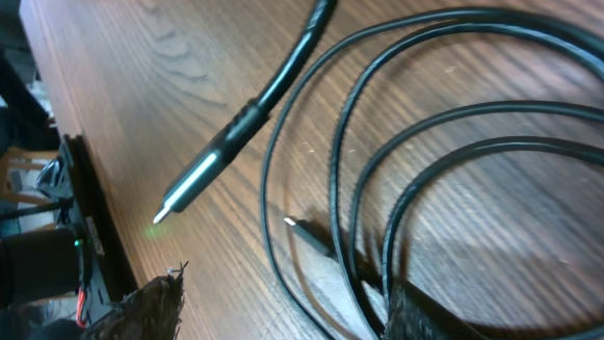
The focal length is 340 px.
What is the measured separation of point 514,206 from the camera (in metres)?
0.125

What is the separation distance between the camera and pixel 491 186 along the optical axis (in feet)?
0.425

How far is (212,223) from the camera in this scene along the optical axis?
0.235 metres

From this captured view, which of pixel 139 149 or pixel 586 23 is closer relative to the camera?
pixel 586 23

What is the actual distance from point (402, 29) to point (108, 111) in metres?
0.316

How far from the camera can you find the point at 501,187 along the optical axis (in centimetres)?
12.7

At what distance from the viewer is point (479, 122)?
0.433ft

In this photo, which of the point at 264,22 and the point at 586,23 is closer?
the point at 586,23

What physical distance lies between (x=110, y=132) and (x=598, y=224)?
378 millimetres

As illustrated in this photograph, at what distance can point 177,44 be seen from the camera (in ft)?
0.865

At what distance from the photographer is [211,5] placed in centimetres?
23.5

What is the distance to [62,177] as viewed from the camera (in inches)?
14.05

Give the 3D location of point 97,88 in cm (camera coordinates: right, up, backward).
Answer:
(-22.9, 9.1, -36.5)

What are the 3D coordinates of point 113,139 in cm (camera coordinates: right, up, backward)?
(-19.4, 3.1, -33.8)

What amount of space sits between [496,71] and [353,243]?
0.309ft

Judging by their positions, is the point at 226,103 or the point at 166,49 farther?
the point at 166,49

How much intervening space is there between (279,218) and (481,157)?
110 millimetres

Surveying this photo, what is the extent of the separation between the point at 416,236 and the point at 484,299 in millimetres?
34

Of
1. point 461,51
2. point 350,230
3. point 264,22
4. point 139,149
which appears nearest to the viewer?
point 461,51

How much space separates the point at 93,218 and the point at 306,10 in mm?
288

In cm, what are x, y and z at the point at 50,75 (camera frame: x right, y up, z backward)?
(-36.8, 13.8, -47.3)

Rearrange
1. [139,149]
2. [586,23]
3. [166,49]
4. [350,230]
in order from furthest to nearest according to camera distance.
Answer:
[139,149], [166,49], [350,230], [586,23]

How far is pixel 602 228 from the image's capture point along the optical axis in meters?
0.111
